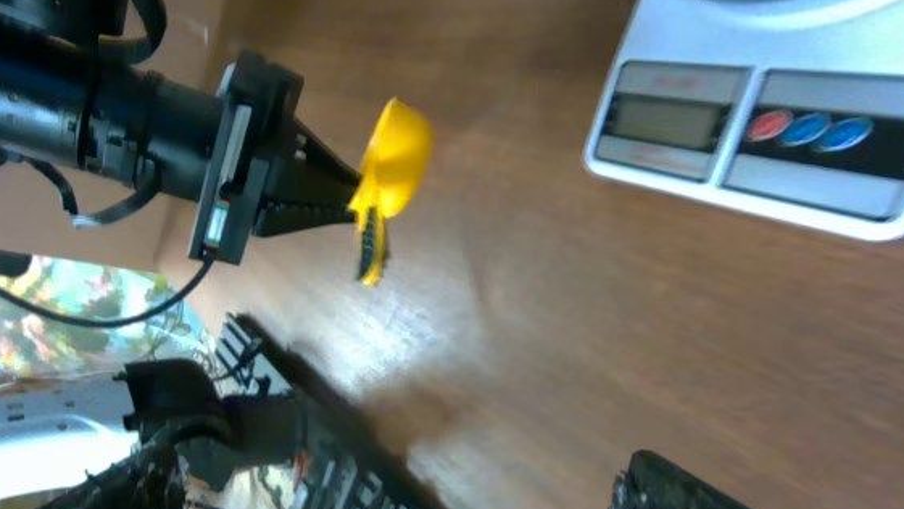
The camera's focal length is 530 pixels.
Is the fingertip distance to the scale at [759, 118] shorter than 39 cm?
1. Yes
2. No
1
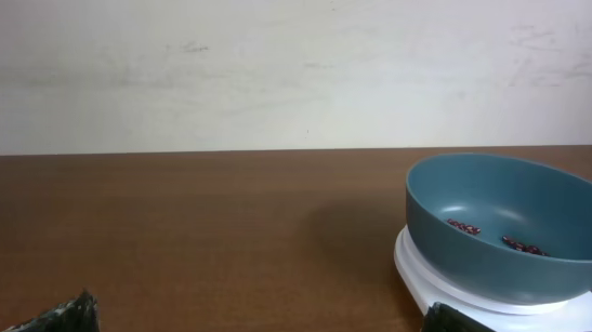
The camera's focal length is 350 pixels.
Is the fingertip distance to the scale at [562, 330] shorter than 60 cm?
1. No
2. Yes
2
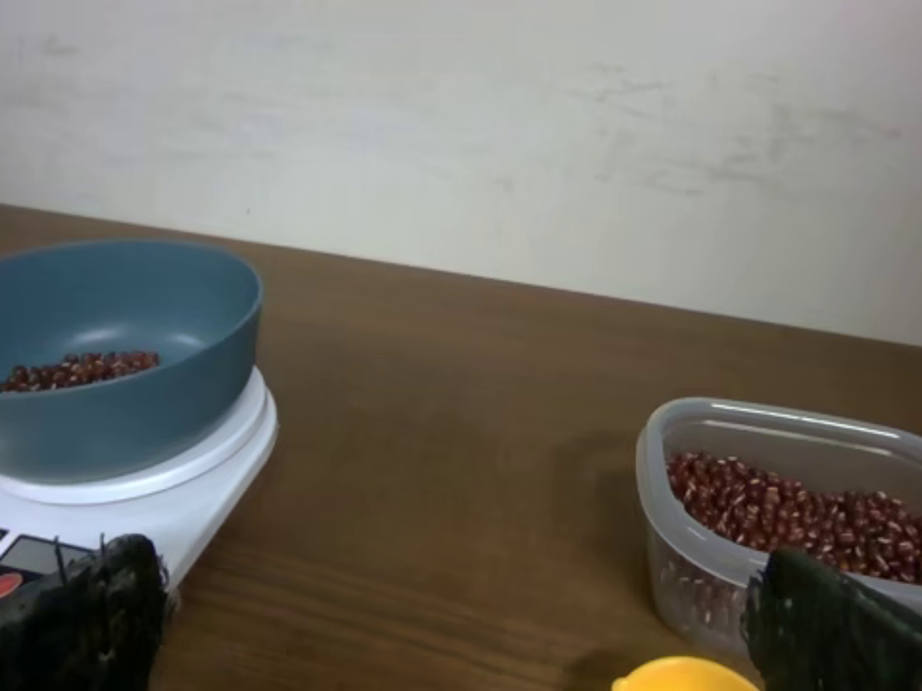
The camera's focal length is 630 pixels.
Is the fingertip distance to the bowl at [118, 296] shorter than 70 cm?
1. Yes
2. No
1
